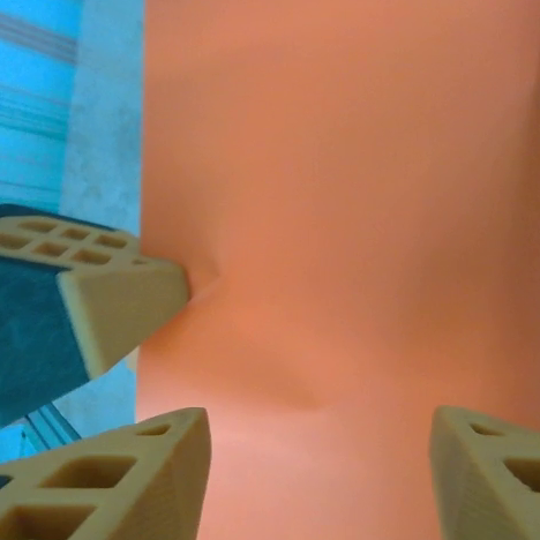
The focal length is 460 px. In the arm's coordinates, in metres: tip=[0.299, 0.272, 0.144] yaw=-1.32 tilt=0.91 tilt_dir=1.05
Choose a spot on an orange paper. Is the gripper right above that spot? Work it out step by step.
Orange paper: pixel (365, 154)
Going straight down, the gripper lands at: (462, 391)
Error right in the image ≈ -0.017 m
Error up in the image ≈ 0.074 m
Image right, in the arm's axes = (cos(yaw), sin(yaw)) = (cos(-1.32), sin(-1.32)) = (0.248, -0.969)
Image up, in the arm's axes = (-sin(yaw), cos(yaw)) = (0.969, 0.248)
Move = error right · image right + error up · image up = -0.017 · (0.248, -0.969) + 0.074 · (0.969, 0.248) = (0.067, 0.035) m
New position = tip + move = (0.299, 0.272) + (0.067, 0.035) = (0.366, 0.307) m
Distance to move = √(0.067² + 0.035²) = 0.076 m
Lined up (within 0.02 m)? 0.076 ≥ 0.02, so no
